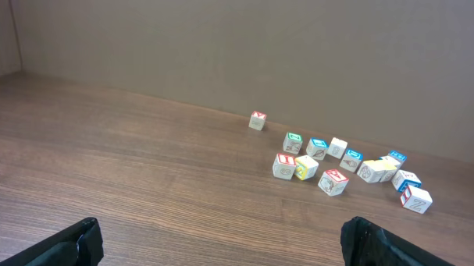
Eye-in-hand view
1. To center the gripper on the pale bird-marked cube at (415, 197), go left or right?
right
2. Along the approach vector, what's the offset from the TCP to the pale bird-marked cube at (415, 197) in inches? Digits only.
10.1
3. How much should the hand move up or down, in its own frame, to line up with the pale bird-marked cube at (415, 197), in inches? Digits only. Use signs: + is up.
-7.5
